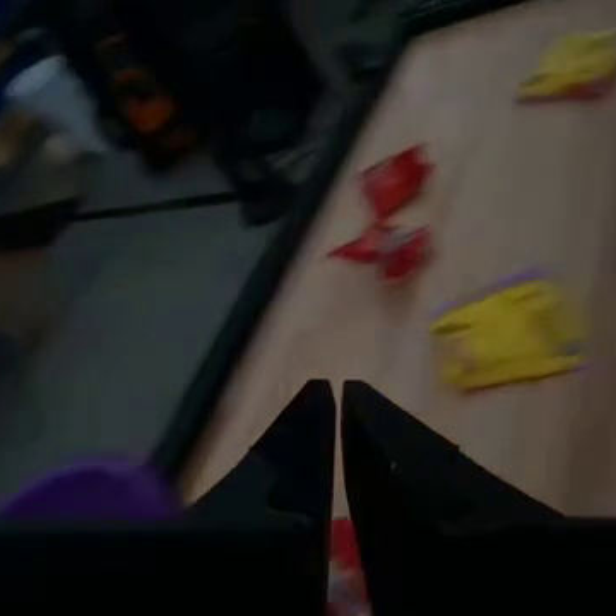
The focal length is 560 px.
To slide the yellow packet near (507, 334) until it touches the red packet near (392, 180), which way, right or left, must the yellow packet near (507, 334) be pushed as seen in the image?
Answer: Left.
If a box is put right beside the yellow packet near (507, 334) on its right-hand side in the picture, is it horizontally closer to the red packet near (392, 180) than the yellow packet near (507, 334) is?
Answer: No.
